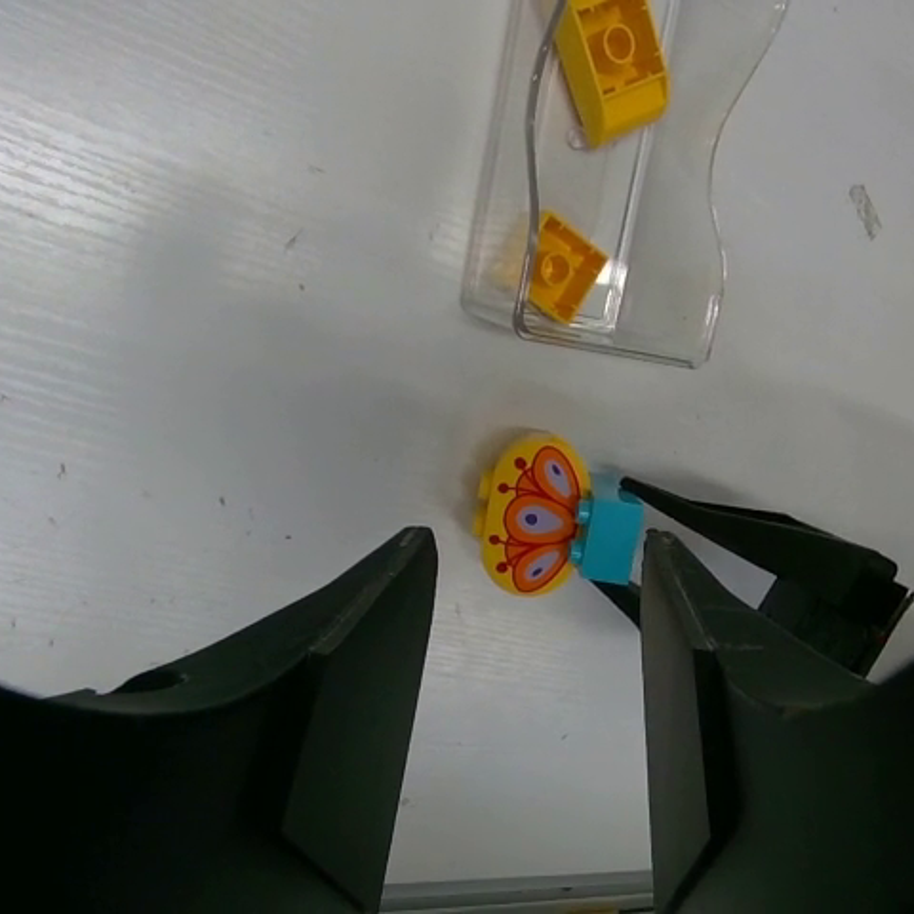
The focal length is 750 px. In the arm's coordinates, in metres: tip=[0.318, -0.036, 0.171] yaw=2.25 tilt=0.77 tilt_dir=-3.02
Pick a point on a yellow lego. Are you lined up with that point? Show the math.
Yellow lego: pixel (610, 48)
Going straight down, the gripper lands at: (348, 414)
Offset right in the image ≈ 0.095 m
Offset up in the image ≈ 0.134 m
Image right, in the arm's axes = (cos(yaw), sin(yaw)) = (cos(2.25), sin(2.25)) = (-0.628, 0.778)
Image up, in the arm's axes = (-sin(yaw), cos(yaw)) = (-0.778, -0.628)
Move = offset right × image right + offset up × image up = 0.095 × (-0.628, 0.778) + 0.134 × (-0.778, -0.628) = (-0.164, -0.010) m
Goal = tip + move = (0.318, -0.036) + (-0.164, -0.010) = (0.154, -0.046) m
Length of the move = √((-0.164)² + (-0.010)²) = 0.164 m
Lined up (within 0.02 m)? 0.164 ≥ 0.02, so no
